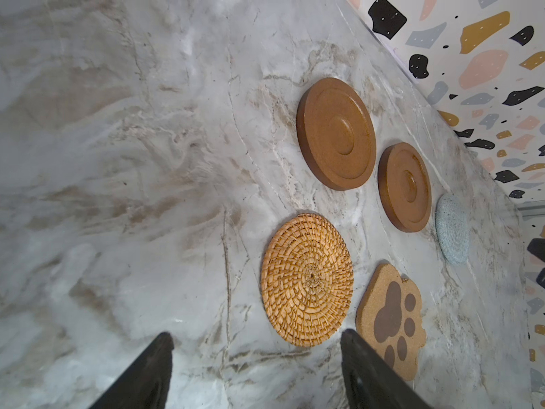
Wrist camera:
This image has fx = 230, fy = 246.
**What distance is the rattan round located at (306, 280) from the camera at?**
It's about 20.0 centimeters away.

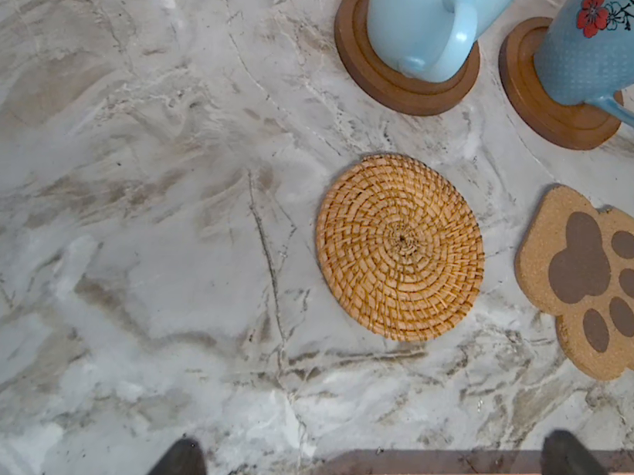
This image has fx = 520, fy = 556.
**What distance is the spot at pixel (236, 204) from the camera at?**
It's about 29.3 centimeters away.

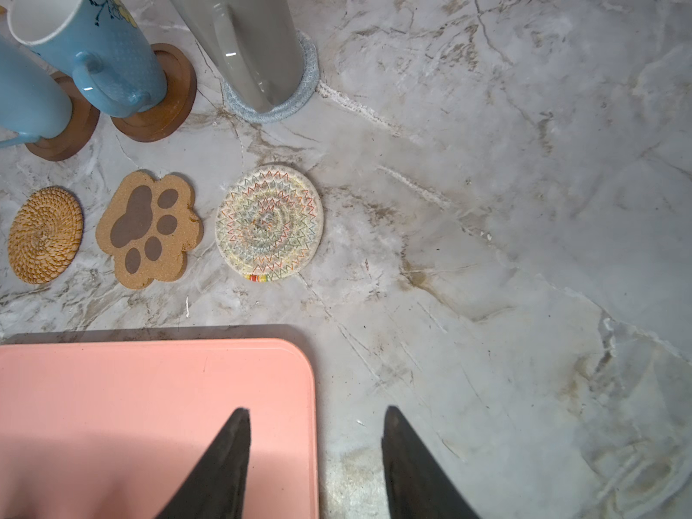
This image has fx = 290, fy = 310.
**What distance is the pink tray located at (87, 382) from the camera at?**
It's about 26.8 centimeters away.

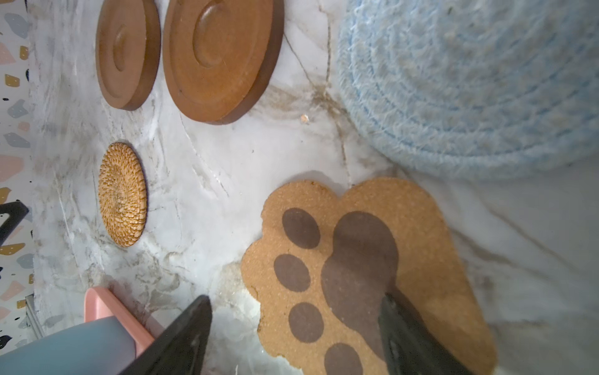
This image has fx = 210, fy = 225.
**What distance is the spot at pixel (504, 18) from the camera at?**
It's about 7.3 centimeters away.

